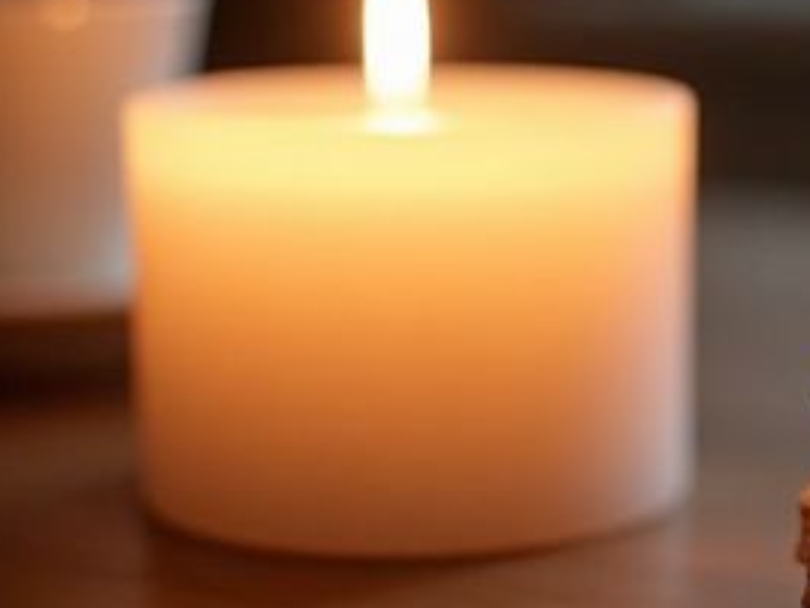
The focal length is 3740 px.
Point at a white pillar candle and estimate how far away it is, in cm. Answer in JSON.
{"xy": [412, 300], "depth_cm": 49.4}
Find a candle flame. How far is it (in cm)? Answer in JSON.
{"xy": [394, 25], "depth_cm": 53.1}
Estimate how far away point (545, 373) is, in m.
0.500
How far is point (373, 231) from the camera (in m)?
0.491
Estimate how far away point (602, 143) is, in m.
0.504
